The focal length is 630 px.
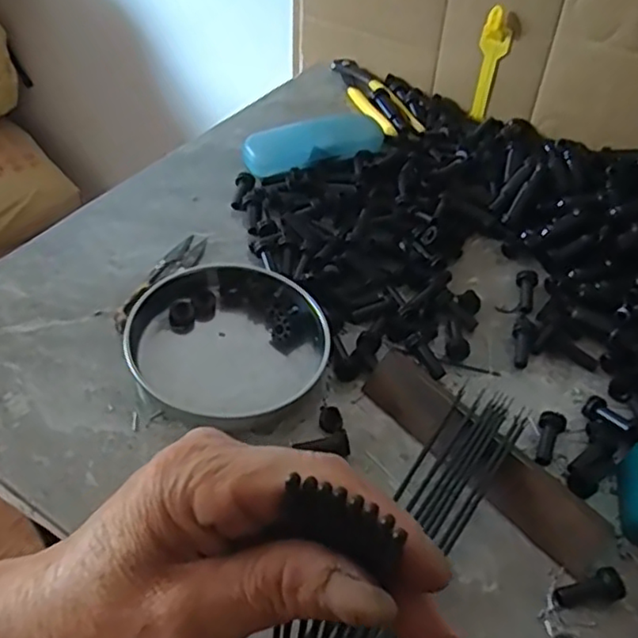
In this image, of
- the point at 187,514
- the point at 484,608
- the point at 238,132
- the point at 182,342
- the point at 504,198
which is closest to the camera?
the point at 187,514

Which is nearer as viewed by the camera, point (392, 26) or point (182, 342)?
point (182, 342)

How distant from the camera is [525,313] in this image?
1.761ft

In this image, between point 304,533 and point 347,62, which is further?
point 347,62

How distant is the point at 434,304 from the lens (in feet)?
1.70

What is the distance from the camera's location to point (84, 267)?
1.693 ft

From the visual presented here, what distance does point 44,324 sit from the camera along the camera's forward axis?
0.48m

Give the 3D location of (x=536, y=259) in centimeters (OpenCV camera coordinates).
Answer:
(19.8, -5.4, 57.7)

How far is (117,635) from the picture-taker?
17.5cm

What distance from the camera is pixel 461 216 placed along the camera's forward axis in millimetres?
605

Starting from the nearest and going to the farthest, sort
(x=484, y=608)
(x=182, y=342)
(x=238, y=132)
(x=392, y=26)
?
1. (x=484, y=608)
2. (x=182, y=342)
3. (x=238, y=132)
4. (x=392, y=26)

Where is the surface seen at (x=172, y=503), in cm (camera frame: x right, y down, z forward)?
(-4.1, 5.2, 17.7)

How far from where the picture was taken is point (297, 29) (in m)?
0.83

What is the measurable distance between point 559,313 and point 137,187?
39.1 centimetres

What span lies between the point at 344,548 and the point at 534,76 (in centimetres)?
65.5

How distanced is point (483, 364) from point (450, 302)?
0.194 feet

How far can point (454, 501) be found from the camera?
1.280 feet

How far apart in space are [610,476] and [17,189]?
1123 millimetres

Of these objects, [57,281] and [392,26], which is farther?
[392,26]

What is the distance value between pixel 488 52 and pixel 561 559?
545mm

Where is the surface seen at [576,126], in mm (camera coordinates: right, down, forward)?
(286, -214, 703)

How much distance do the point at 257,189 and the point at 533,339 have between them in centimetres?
28.4

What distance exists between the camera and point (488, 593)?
1.233 ft
